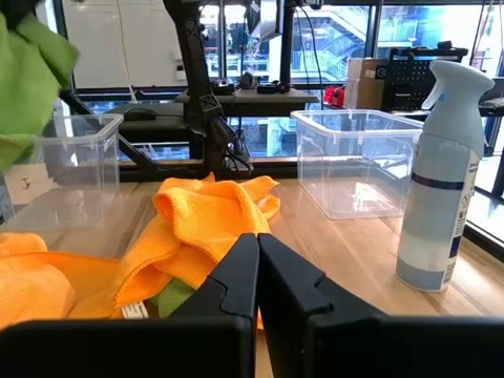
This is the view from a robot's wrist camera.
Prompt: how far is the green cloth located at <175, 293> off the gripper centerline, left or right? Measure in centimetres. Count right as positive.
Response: -6.0

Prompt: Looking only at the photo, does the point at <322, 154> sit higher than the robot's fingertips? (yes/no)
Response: yes

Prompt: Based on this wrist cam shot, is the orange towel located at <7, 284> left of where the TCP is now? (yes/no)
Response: yes

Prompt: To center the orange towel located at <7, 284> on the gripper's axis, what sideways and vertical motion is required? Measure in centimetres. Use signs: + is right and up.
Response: [-20.4, -12.6]

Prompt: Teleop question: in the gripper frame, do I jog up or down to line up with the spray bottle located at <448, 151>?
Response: down

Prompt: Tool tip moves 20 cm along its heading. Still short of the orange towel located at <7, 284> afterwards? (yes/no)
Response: no

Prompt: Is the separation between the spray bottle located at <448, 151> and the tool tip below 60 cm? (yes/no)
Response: yes

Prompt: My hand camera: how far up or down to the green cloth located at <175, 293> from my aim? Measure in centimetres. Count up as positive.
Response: -14.9

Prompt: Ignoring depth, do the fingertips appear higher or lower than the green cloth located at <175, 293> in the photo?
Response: higher

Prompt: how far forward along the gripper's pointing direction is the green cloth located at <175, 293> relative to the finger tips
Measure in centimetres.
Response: 17.1

